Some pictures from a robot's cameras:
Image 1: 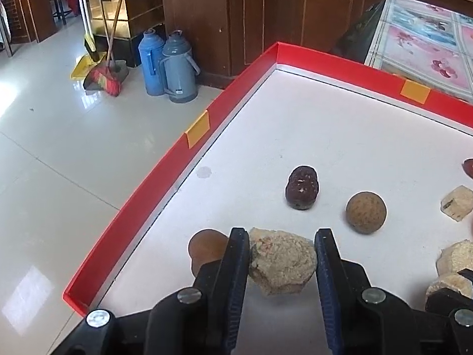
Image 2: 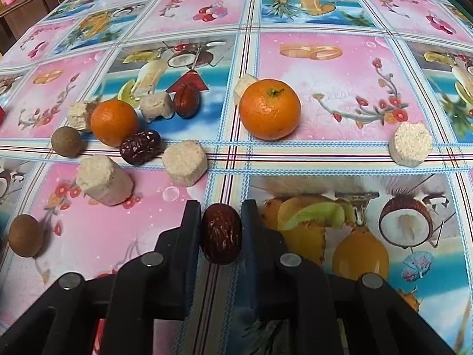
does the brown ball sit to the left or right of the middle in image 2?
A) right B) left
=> B) left
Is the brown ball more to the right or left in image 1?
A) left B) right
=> B) right
